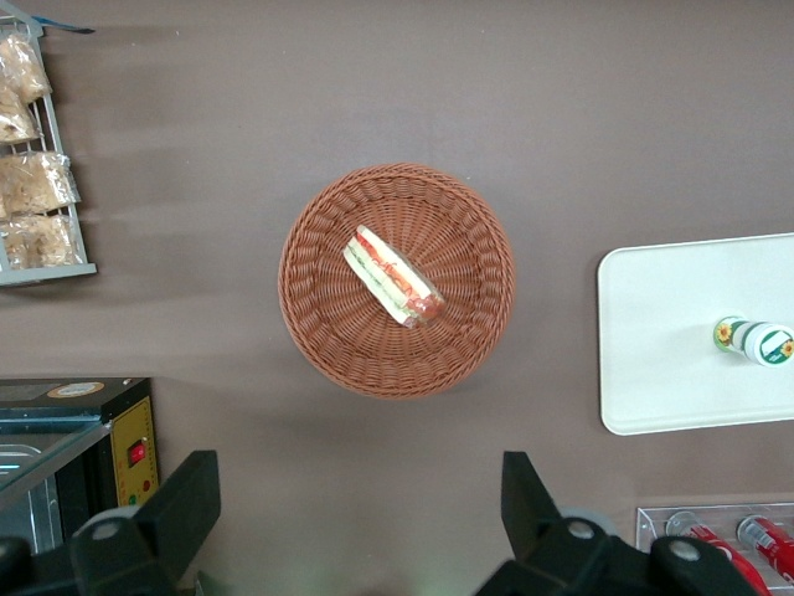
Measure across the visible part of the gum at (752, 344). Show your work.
Physical size ≈ 4.6 cm
Edge pixels: (750, 360), (756, 322)
Size in the image = sqrt((756 - 750)^2 + (360 - 322)^2) = 38 px
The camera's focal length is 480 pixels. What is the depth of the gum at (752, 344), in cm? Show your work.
Distance from the camera = focal length * physical size / size in the image = 480 * 4.6 / 38 = 58.1 cm
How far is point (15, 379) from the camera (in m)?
0.63
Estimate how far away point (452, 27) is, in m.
0.59
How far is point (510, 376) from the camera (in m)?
0.66
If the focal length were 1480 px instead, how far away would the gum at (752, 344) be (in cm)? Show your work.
Distance from the camera = focal length * physical size / size in the image = 1480 * 4.6 / 38 = 179.2 cm
